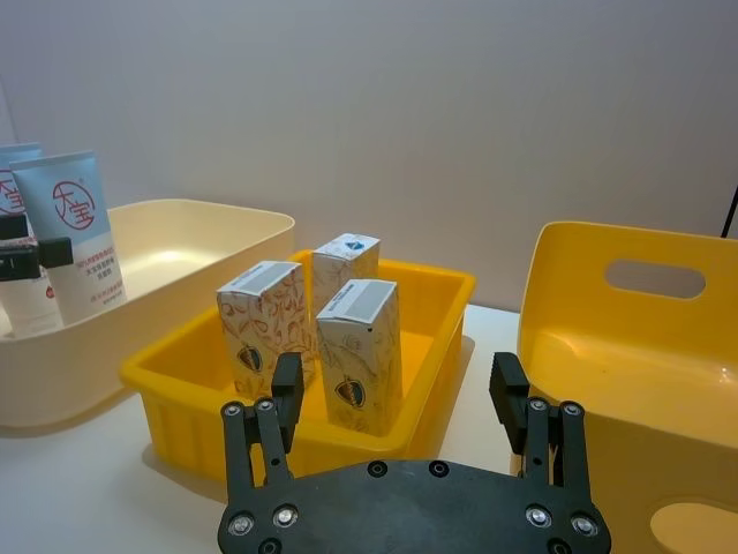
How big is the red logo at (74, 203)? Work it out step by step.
True size ≈ 3.5 cm
Endpoints: (74, 182), (74, 227)
Size in the image = 227 - 182 = 45 px
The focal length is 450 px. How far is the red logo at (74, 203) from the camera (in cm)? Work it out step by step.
Distance from the camera = focal length · true size / size in the image = 450 · 3.5 / 45 = 35.0 cm
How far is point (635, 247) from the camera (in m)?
0.401
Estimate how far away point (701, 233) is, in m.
0.415
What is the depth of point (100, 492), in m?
0.273
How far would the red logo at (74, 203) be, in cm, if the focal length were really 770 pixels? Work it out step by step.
Distance from the camera = focal length · true size / size in the image = 770 · 3.5 / 45 = 59.9 cm
